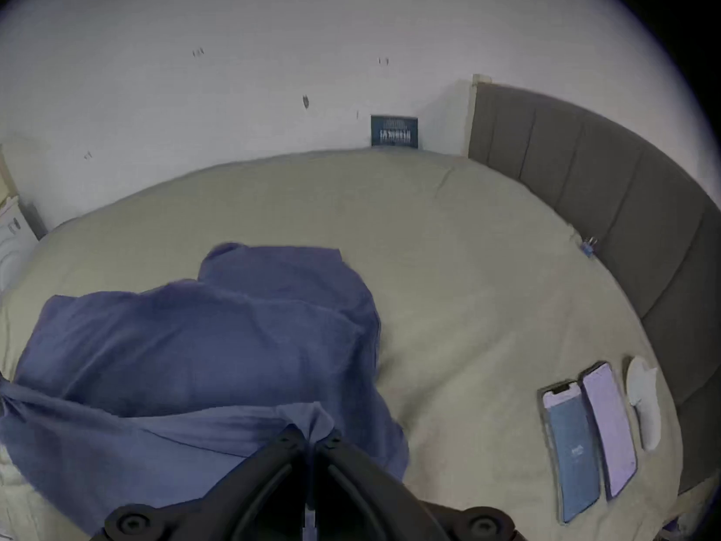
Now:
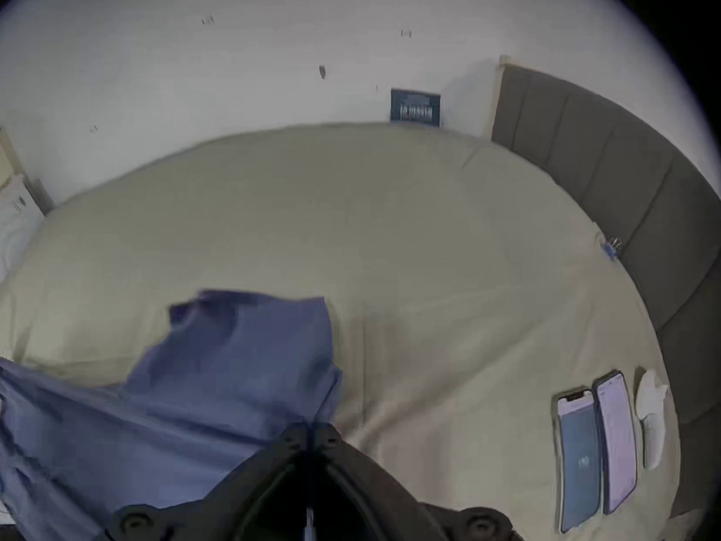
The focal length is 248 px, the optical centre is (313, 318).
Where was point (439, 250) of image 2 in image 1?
[418, 263]
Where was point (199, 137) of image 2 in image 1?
[189, 166]
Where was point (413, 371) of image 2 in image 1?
[396, 375]
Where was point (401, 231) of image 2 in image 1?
[380, 249]
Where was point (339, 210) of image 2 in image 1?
[323, 232]
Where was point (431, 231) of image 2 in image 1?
[409, 247]
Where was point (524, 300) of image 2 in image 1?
[502, 303]
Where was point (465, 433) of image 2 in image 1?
[451, 431]
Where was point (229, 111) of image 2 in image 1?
[218, 141]
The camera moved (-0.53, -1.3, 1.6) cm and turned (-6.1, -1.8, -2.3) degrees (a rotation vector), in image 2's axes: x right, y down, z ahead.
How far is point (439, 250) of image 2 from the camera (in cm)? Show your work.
In image 1: (418, 263)
Lens distortion: too large to triangulate
Estimated depth ≈ 26.2 cm
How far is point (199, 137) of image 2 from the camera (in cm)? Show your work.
In image 1: (189, 166)
Lens distortion: too large to triangulate
Estimated depth ≈ 69.9 cm
